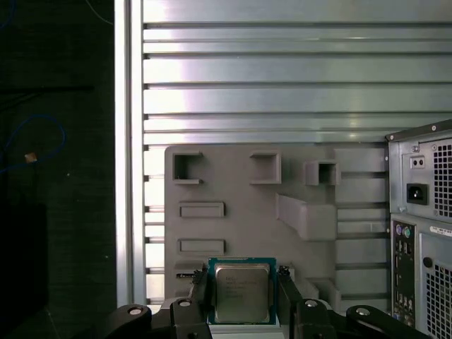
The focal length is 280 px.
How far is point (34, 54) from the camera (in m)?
1.192
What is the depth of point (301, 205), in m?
0.222
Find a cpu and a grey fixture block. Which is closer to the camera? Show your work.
Cpu: pixel (243, 292), depth ≈ 14.9 cm
Grey fixture block: pixel (297, 205), depth ≈ 23.3 cm
Comparison: 14.9 < 23.3
Closer: cpu
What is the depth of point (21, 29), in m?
1.193
